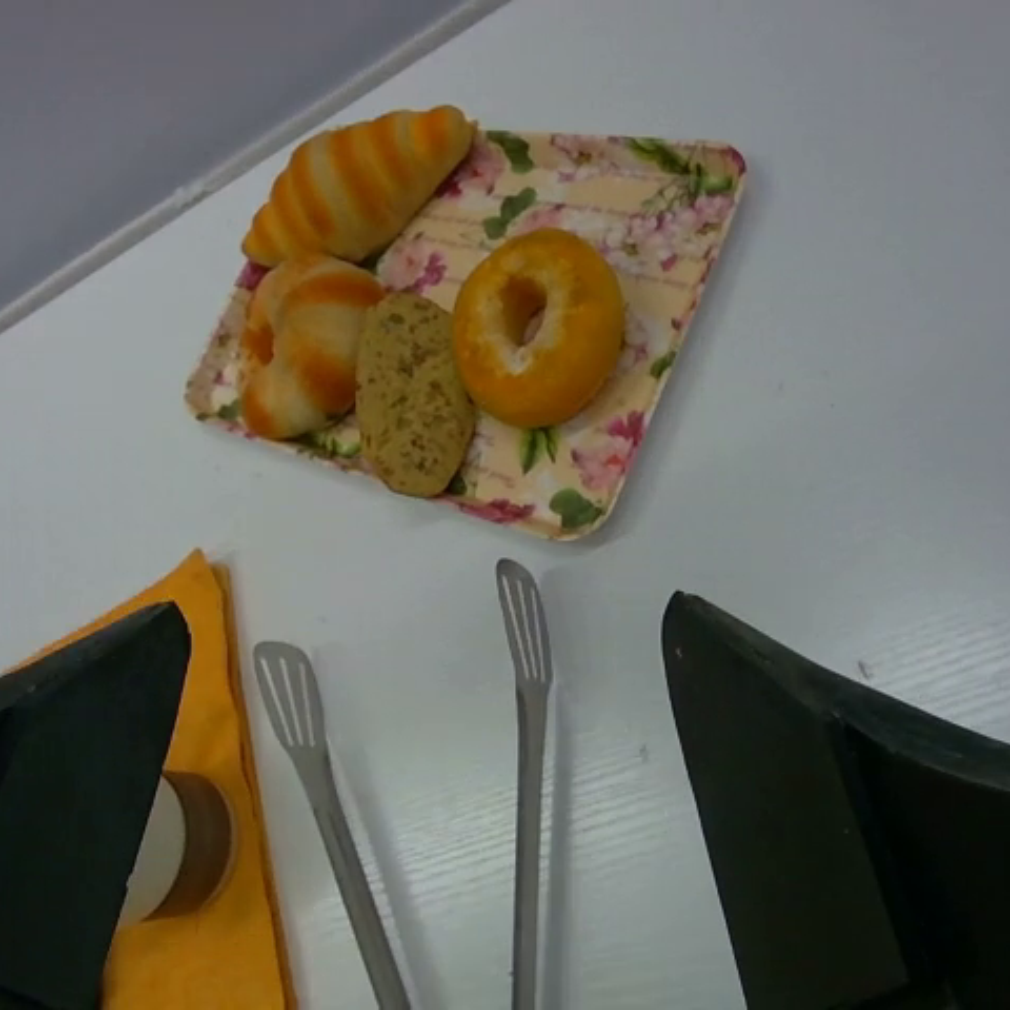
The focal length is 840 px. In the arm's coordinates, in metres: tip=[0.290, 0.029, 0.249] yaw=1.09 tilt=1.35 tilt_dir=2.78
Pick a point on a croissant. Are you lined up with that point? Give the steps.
Croissant: pixel (352, 188)
Going straight down, the gripper lands at: (704, 770)
Gap right in the picture: about -0.135 m
Gap up in the picture: about 0.312 m
Picture right, in the arm's axes = (cos(yaw), sin(yaw)) = (cos(1.09), sin(1.09)) = (0.462, 0.887)
Picture up, in the arm's axes = (-sin(yaw), cos(yaw)) = (-0.887, 0.462)
Move = gap right * picture right + gap up * picture up = -0.135 * (0.462, 0.887) + 0.312 * (-0.887, 0.462) = (-0.339, 0.024) m
Goal = tip + move = (0.290, 0.029) + (-0.339, 0.024) = (-0.049, 0.053) m
Distance to move = sqrt((-0.339)^2 + 0.024^2) = 0.340 m
Lined up (within 0.02 m)? 0.340 >= 0.02, so no
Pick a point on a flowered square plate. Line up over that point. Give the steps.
Flowered square plate: pixel (651, 200)
Going straight down, the gripper lands at: (704, 770)
Gap right in the picture: about 0.015 m, after correcting for the viewing angle (in raw pixels, the point is left of the landing spot)
Gap up in the picture: about 0.274 m
Picture right, in the arm's axes = (cos(yaw), sin(yaw)) = (cos(1.09), sin(1.09)) = (0.462, 0.887)
Picture up, in the arm's axes = (-sin(yaw), cos(yaw)) = (-0.887, 0.462)
Move = gap right * picture right + gap up * picture up = 0.015 * (0.462, 0.887) + 0.274 * (-0.887, 0.462) = (-0.236, 0.140) m
Goal = tip + move = (0.290, 0.029) + (-0.236, 0.140) = (0.054, 0.169) m
Distance to move = sqrt((-0.236)^2 + 0.140^2) = 0.274 m
Lined up already (within 0.02 m)? 0.274 >= 0.02, so no
